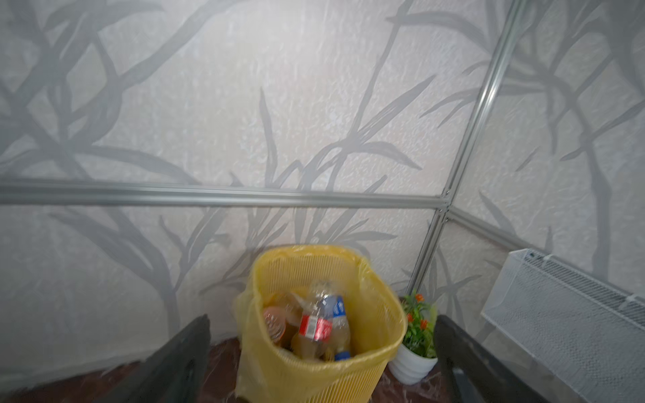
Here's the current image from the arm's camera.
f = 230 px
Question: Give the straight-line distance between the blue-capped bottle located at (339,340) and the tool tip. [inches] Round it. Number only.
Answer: 16

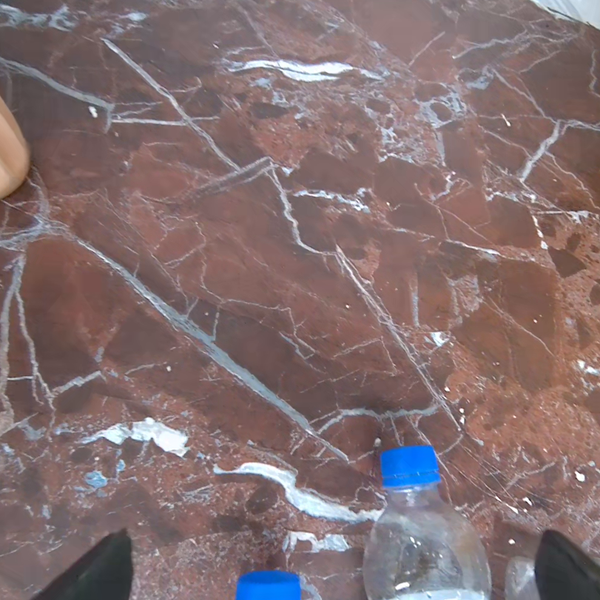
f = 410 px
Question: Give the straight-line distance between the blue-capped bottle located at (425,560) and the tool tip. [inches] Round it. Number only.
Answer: 5

